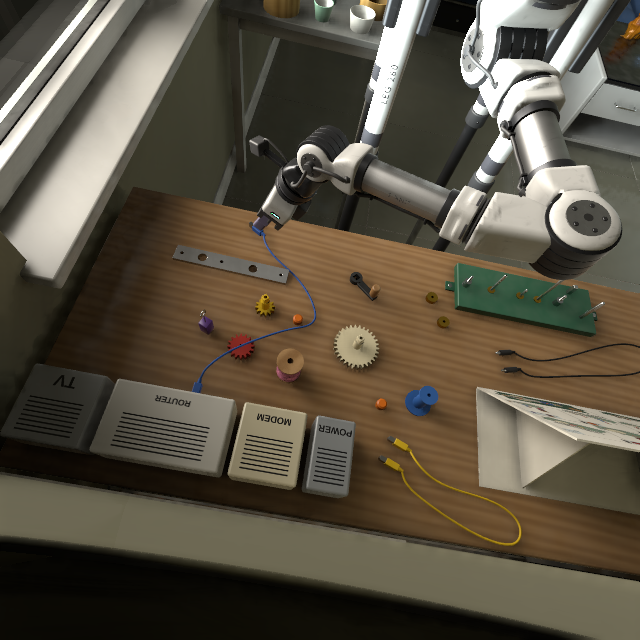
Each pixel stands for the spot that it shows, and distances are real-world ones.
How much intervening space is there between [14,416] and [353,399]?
56.3cm

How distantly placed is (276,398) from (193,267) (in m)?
0.340

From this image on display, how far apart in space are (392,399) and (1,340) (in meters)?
0.698

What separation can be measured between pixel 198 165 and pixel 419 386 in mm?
1183

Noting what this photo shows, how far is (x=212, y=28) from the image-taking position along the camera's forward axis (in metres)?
1.352

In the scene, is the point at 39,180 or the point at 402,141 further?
the point at 402,141

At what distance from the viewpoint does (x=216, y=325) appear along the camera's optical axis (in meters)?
0.809

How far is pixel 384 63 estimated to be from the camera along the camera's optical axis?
32.06 inches

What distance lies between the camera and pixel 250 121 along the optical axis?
85.23 inches

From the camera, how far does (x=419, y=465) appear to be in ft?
2.383

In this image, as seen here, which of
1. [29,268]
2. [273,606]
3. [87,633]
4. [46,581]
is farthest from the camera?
[273,606]

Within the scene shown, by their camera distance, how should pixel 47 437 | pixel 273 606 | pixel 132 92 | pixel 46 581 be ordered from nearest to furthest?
pixel 47 437 < pixel 46 581 < pixel 273 606 < pixel 132 92

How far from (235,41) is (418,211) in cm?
132.4

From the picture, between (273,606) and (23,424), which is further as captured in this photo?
(273,606)

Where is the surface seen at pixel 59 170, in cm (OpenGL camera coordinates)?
(-50.9, 29.2, -77.8)

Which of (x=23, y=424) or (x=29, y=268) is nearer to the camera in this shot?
(x=23, y=424)

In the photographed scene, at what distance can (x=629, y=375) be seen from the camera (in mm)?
892

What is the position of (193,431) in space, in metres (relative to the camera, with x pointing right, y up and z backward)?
(-0.204, -0.180, -0.642)

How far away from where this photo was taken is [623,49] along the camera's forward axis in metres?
2.203

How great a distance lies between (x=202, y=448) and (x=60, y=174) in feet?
1.964

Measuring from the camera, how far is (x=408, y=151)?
2.249 meters

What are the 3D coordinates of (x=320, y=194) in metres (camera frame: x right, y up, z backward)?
(0.003, 0.636, -2.017)

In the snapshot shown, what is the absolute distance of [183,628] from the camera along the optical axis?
1.928 ft
